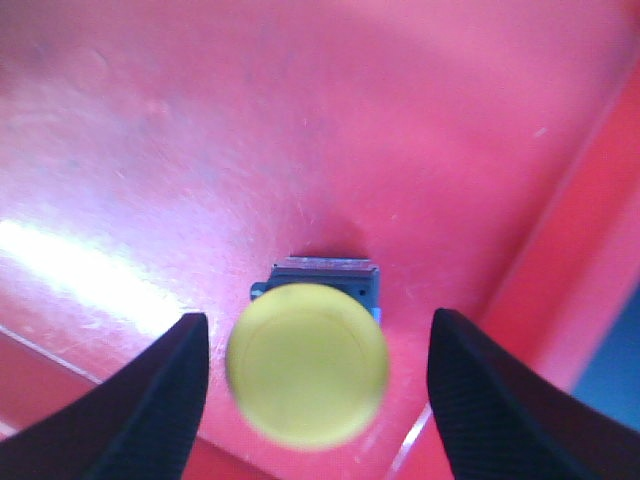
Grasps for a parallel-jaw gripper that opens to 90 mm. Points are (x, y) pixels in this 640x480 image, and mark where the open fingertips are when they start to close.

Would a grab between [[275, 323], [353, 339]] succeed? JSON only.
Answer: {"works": false, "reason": "too_narrow"}

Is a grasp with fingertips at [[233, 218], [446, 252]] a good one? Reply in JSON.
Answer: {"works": false, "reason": "slips"}

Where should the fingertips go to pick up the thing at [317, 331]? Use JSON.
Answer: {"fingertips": [[211, 305], [419, 359]]}

